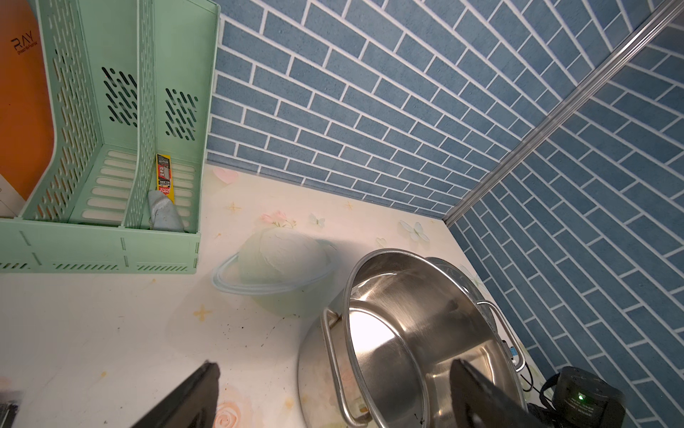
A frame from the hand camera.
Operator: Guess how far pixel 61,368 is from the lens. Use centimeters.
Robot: 25.5cm.
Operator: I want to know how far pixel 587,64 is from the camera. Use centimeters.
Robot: 61.3cm.
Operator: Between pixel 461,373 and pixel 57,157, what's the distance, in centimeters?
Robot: 46.9cm.
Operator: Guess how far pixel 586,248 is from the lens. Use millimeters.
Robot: 631mm.
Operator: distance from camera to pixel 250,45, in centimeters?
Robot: 42.8cm.
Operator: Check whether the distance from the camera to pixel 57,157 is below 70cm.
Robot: Yes.
